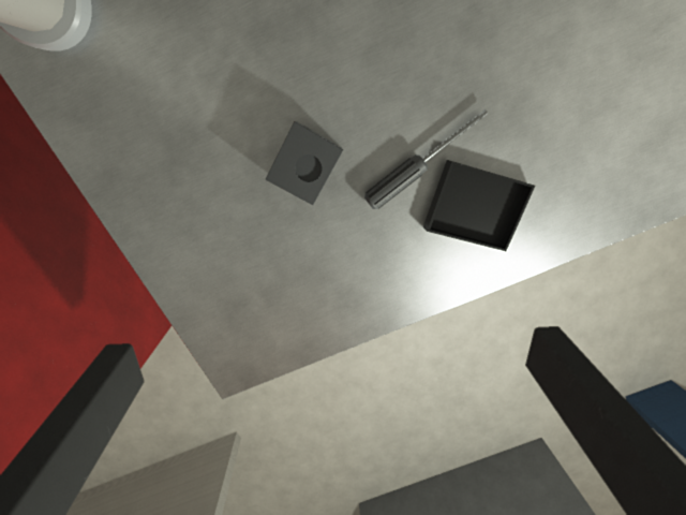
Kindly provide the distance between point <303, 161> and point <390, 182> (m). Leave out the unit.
0.100
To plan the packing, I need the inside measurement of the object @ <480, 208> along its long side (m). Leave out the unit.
0.099
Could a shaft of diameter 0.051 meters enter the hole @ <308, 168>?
no
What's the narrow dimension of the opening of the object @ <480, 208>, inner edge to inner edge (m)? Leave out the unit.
0.079
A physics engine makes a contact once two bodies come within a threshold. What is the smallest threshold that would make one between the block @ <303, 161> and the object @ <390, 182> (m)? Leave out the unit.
0.048
